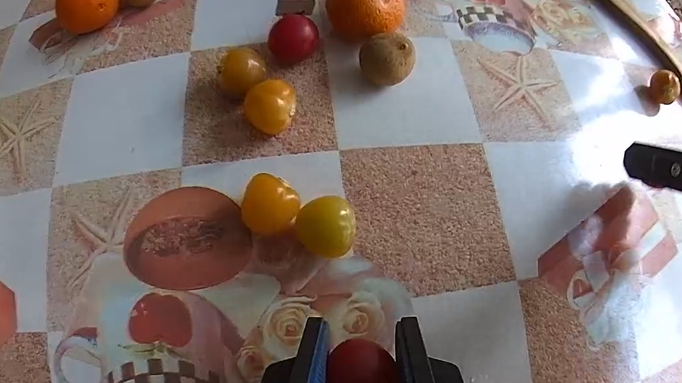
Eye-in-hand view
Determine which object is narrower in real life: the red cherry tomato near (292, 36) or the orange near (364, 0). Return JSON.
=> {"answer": "red cherry tomato"}
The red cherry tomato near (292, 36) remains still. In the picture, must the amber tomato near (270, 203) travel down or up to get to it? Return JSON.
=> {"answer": "up"}
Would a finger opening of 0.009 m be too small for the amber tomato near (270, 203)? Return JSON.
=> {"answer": true}
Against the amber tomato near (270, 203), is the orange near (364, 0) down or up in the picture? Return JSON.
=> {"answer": "up"}
